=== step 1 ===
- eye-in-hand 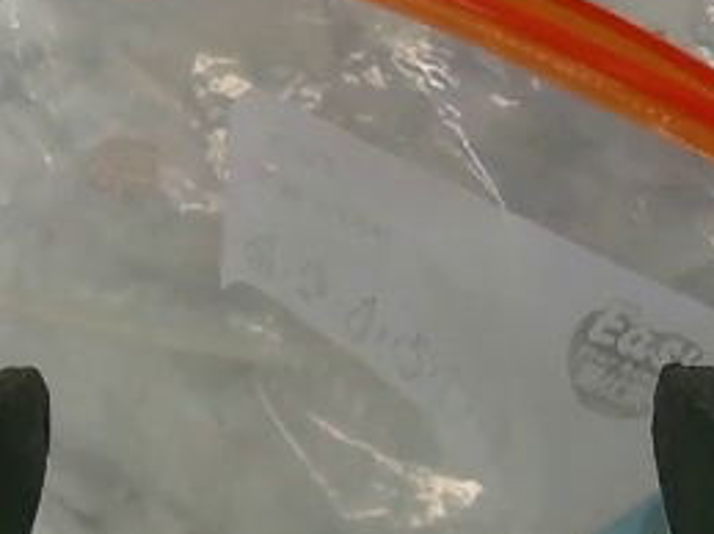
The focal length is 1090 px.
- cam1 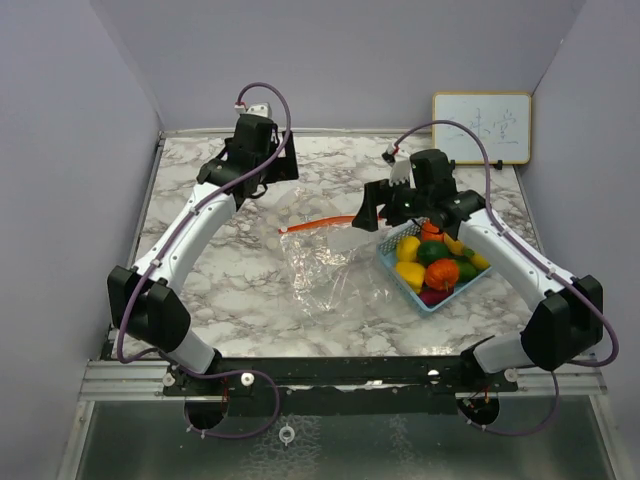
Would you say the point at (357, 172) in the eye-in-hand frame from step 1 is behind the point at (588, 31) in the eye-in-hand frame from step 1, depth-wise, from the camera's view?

yes

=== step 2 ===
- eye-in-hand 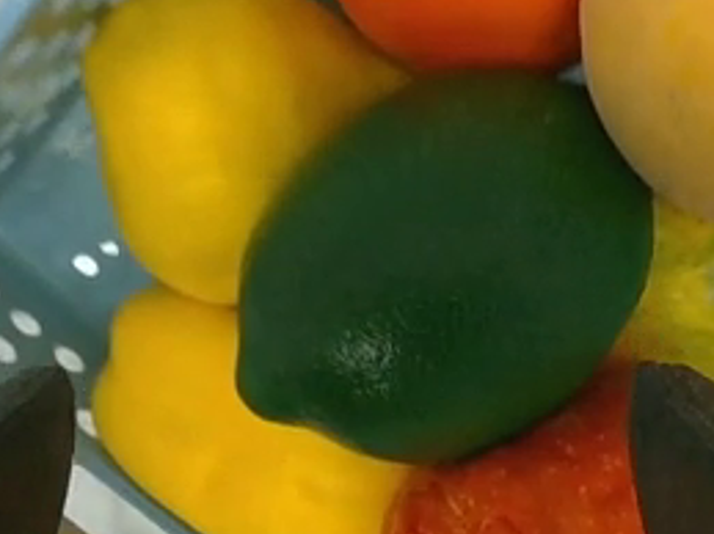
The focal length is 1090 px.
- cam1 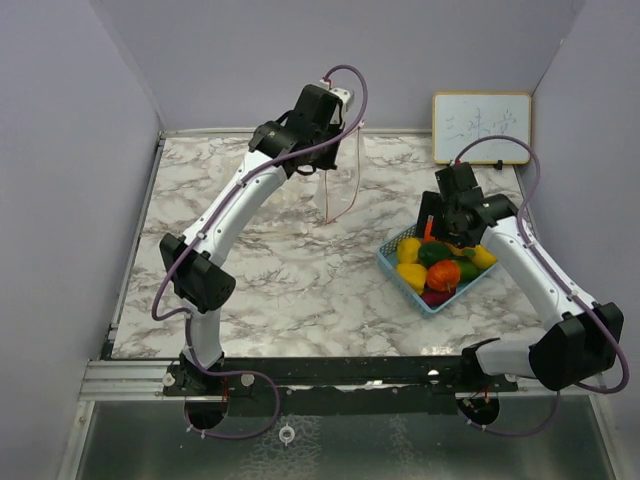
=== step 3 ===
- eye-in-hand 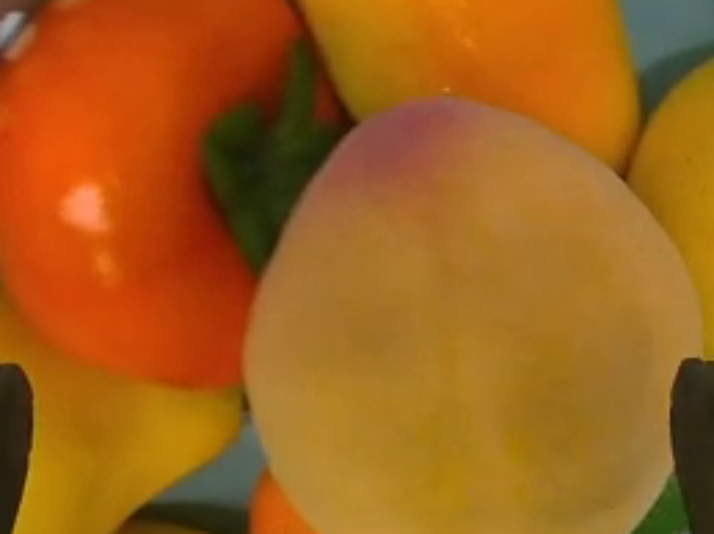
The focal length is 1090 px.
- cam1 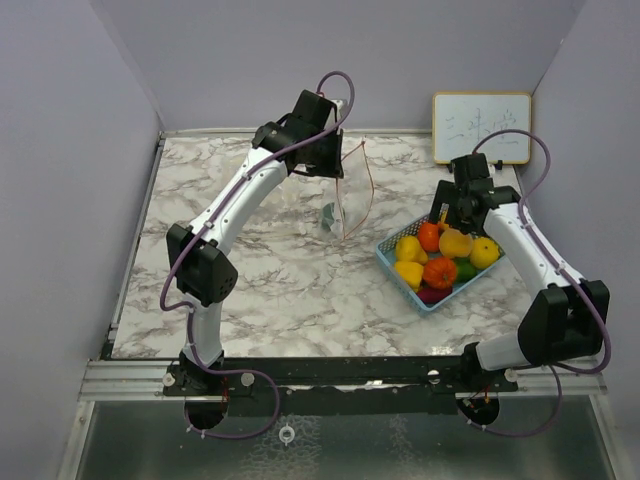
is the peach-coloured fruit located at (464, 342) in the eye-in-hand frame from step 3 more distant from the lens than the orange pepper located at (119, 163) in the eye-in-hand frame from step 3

no

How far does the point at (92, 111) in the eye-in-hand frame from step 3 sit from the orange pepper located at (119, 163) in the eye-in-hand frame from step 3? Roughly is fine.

1 cm

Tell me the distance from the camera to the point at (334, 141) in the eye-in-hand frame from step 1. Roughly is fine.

31 cm

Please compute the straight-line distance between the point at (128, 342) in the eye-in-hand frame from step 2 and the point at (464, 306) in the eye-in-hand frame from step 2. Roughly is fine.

10 cm

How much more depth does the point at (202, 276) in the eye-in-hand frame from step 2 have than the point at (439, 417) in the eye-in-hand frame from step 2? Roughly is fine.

4 cm

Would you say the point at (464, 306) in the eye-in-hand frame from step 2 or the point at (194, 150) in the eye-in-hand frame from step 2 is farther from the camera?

the point at (194, 150) in the eye-in-hand frame from step 2

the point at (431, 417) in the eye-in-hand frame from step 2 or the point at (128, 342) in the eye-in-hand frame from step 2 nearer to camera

the point at (431, 417) in the eye-in-hand frame from step 2

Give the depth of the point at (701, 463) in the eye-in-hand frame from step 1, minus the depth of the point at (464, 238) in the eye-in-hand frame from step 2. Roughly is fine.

-6 cm

